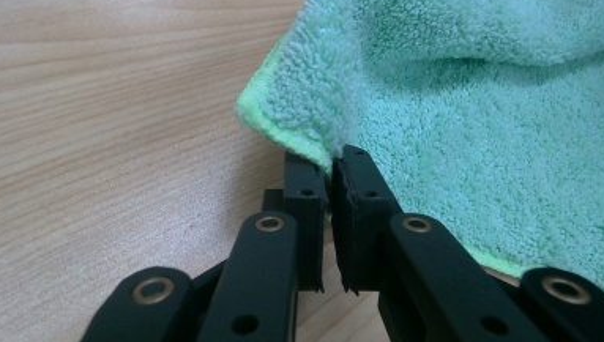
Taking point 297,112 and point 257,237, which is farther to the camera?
point 297,112

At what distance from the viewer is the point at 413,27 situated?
0.118m

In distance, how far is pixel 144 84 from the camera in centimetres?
12.7

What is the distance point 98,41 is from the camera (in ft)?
0.425

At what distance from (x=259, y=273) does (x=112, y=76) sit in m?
0.104

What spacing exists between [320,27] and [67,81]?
0.091 m

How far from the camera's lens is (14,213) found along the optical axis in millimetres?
99

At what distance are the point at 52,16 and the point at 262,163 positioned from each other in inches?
3.85

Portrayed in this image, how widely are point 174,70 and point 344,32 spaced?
0.224 feet

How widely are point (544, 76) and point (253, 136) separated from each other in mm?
141

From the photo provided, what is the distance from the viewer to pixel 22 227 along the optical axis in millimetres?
98

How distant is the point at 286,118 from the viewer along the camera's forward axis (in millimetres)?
96

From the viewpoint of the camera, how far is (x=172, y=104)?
0.126 meters

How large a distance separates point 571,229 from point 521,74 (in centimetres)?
7.3

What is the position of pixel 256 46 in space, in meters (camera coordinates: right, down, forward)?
(-0.020, -0.053, 0.147)

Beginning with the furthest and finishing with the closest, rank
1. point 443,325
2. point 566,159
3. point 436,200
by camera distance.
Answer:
point 566,159 → point 436,200 → point 443,325

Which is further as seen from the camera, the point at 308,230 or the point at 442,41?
the point at 442,41

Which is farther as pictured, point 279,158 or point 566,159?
point 566,159

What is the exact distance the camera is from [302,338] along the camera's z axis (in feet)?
0.338

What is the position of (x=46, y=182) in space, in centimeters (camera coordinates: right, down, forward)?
(-7.9, 0.3, 10.4)

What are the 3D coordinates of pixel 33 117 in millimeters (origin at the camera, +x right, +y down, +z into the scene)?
(-88, -18, 112)

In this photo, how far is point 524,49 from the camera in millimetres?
137

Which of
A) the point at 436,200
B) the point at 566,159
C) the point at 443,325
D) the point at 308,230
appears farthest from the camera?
the point at 566,159
